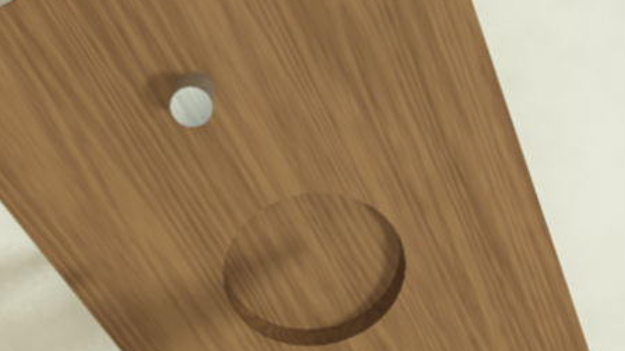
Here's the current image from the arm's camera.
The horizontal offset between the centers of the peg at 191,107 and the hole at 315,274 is 6cm.
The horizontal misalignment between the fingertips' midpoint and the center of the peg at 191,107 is 6cm.
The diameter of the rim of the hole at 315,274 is 5cm.
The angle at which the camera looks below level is 64 degrees.
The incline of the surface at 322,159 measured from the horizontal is 0 degrees.
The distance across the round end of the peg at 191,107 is 1cm.
